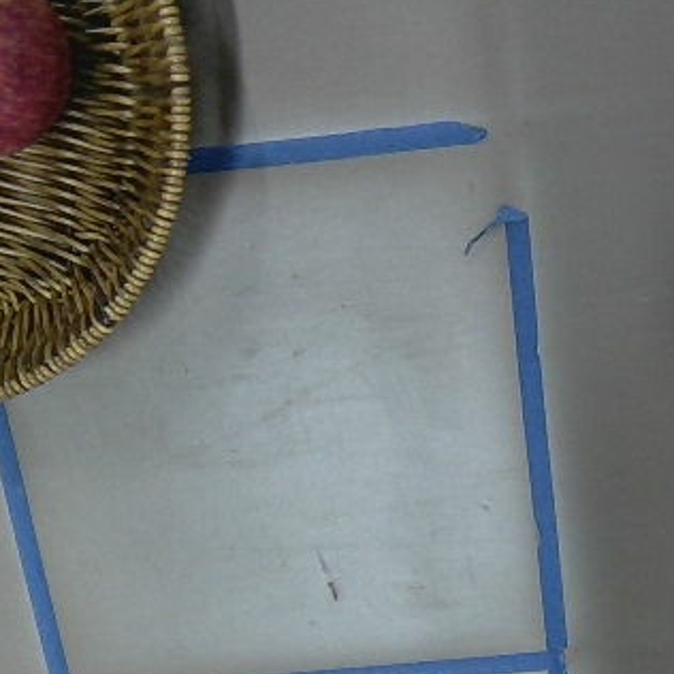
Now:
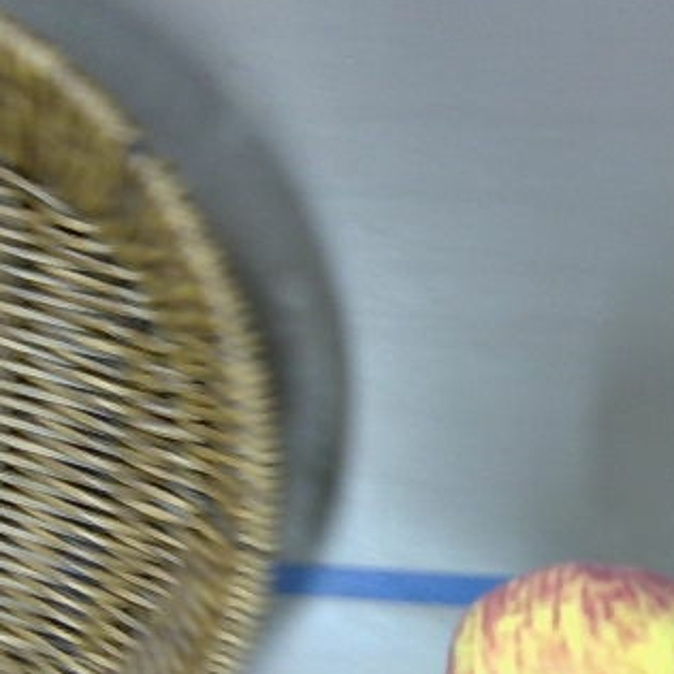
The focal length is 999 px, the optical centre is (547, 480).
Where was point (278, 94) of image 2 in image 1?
out of view
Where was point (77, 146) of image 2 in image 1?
out of view
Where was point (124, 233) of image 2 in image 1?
out of view
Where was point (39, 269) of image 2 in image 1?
out of view
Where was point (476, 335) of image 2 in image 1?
out of view
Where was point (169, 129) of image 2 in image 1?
out of view
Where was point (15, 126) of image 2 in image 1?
out of view
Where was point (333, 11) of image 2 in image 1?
out of view
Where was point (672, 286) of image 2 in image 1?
out of view
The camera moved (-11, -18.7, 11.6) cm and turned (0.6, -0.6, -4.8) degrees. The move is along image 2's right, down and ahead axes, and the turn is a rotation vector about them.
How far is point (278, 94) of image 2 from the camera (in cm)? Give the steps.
Match in image 1: out of view, so can't triangulate
Depth by eye ≈ 25.1 cm
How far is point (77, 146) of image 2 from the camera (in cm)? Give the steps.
Match in image 1: out of view, so can't triangulate
Depth by eye ≈ 24.3 cm
